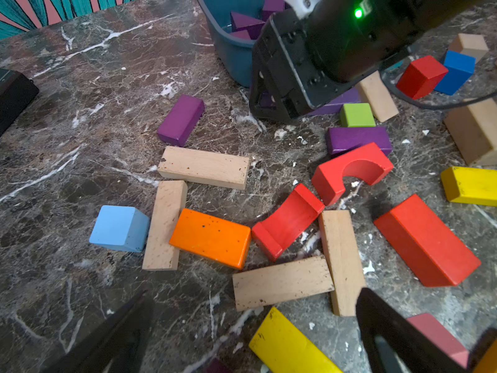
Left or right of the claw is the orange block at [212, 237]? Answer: left
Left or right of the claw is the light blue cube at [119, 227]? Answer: left
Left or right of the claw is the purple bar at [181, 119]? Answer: left
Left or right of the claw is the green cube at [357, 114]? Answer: right
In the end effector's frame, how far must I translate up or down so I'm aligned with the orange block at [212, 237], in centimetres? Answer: down by 2.2
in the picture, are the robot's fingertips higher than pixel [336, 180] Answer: no
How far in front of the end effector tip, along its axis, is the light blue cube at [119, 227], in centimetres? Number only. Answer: 7.1
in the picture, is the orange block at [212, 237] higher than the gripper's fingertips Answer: yes
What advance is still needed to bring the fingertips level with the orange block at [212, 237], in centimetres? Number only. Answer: 6.4
